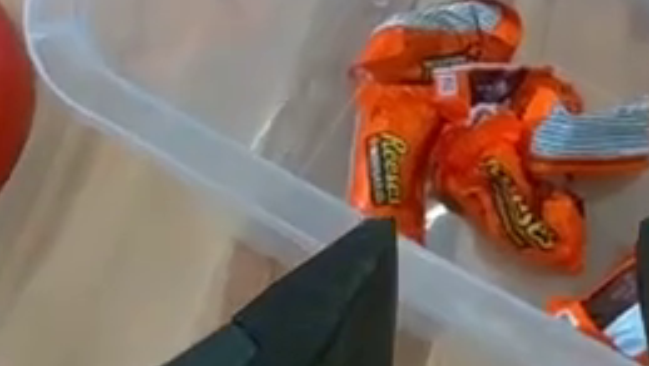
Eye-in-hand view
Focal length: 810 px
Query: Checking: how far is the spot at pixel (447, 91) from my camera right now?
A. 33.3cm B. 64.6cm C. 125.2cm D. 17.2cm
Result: A.
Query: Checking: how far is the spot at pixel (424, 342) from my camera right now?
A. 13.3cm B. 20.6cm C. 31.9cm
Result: C.
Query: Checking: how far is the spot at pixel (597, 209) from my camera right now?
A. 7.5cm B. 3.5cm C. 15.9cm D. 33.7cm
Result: D.
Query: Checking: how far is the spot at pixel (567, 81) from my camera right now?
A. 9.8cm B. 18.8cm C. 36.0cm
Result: C.
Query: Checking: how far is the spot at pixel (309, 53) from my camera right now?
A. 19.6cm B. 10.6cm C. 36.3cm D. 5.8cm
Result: C.
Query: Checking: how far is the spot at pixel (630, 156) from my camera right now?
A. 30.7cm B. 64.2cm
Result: A.
